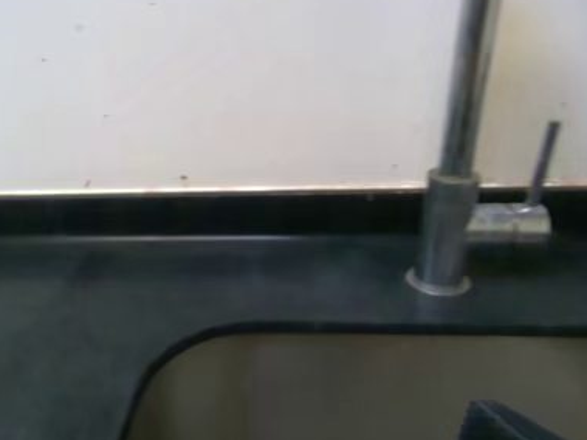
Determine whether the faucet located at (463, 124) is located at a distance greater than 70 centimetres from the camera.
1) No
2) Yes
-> 1
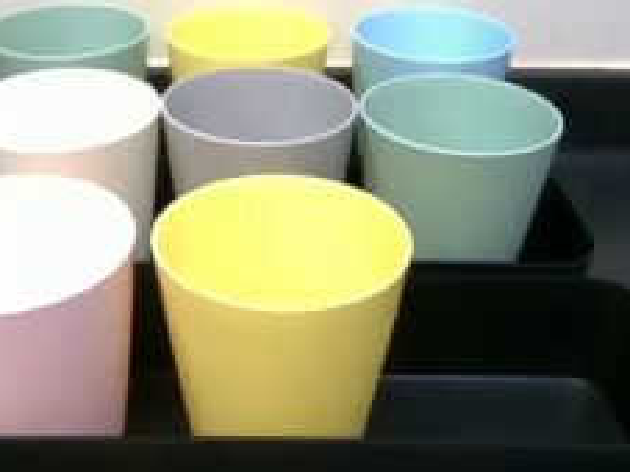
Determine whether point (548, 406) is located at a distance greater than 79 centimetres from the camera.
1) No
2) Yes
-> 1
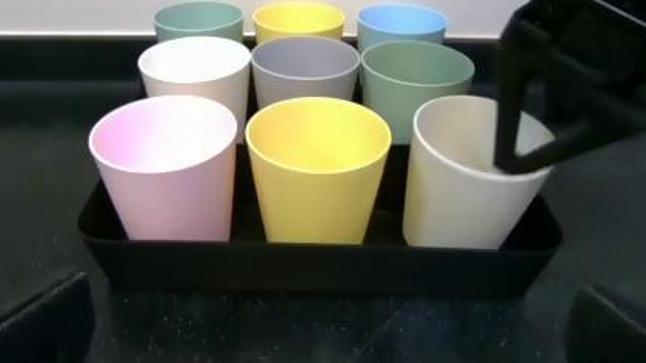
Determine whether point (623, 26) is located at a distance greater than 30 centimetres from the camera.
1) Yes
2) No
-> 2
